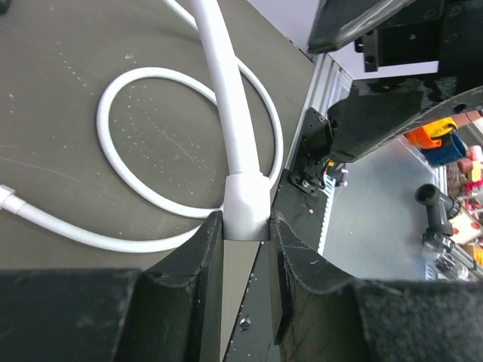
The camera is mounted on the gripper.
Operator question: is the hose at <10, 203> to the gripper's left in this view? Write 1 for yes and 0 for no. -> 1
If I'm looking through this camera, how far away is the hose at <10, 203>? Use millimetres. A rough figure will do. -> 290 mm
